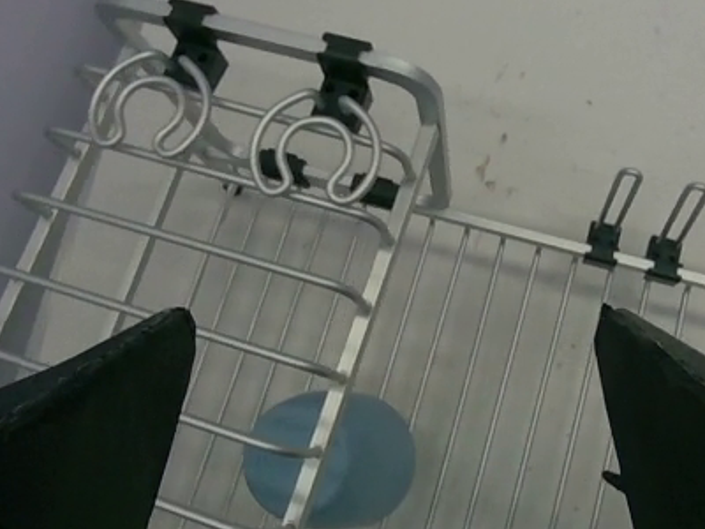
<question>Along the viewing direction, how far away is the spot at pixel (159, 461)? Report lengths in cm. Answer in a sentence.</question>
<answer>Measured from the camera, the spot at pixel (159, 461) is 13.7 centimetres away.</answer>
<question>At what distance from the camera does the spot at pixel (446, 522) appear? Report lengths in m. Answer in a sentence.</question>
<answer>The distance from the camera to the spot at pixel (446, 522) is 0.446 metres.</answer>
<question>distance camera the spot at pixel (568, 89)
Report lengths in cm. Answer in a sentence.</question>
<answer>The distance between the lens and the spot at pixel (568, 89) is 50.3 centimetres.</answer>
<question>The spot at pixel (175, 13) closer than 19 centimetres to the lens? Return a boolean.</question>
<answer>false</answer>
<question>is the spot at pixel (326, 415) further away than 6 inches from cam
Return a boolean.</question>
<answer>true</answer>
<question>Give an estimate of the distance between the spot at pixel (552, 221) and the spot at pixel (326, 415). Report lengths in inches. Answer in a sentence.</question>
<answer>Measured point to point, the spot at pixel (552, 221) and the spot at pixel (326, 415) are 10.8 inches apart.</answer>
